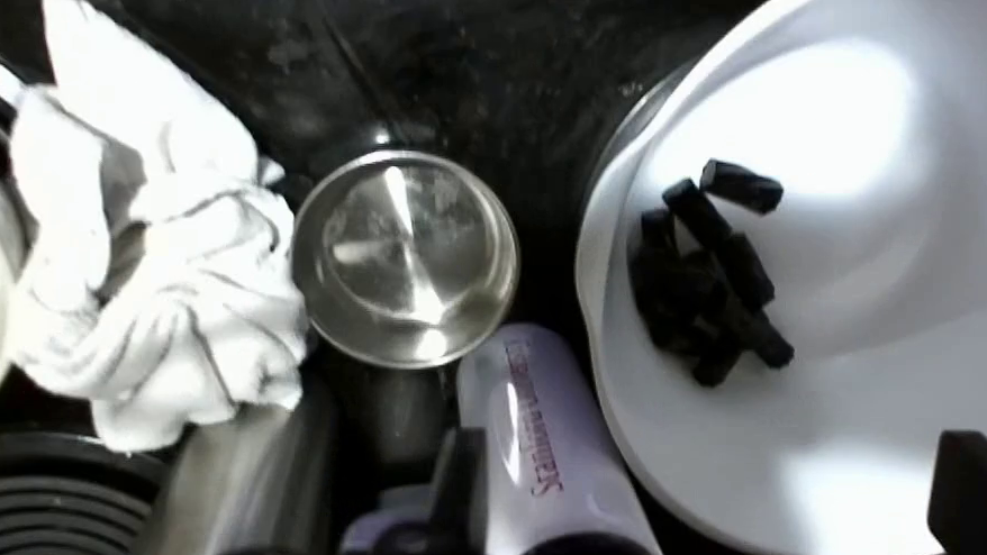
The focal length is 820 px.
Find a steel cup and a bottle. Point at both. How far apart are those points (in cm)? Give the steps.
Steel cup: at (407, 258), depth ≈ 42.4 cm
Bottle: at (558, 444), depth ≈ 33.4 cm
Difference across the image ≈ 11.6 cm
Depth difference = 42.4 − 33.4 = 9.0 cm
Distance = √(difference across the image² + depth difference²) = √(11.6² + 9.0²) = 14.7 cm
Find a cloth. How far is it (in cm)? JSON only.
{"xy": [164, 263], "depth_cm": 34.2}
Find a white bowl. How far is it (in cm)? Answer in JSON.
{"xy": [907, 297], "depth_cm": 45.4}
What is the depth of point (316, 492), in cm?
37.8
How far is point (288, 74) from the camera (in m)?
0.38
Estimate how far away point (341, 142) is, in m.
0.40
